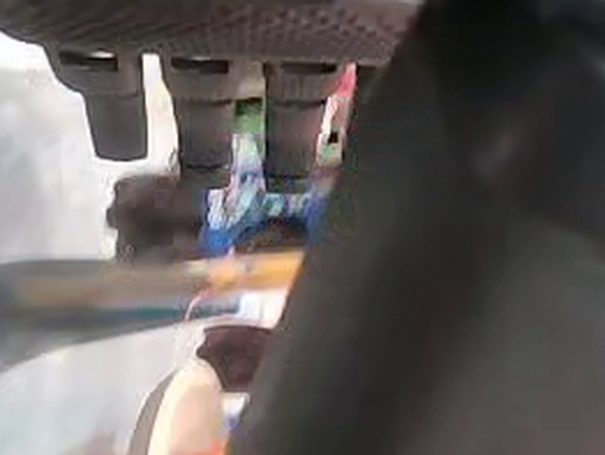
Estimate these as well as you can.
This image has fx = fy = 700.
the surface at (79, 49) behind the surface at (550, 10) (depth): 35 millimetres
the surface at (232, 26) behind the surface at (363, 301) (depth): 20 millimetres
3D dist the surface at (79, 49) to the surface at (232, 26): 22 millimetres
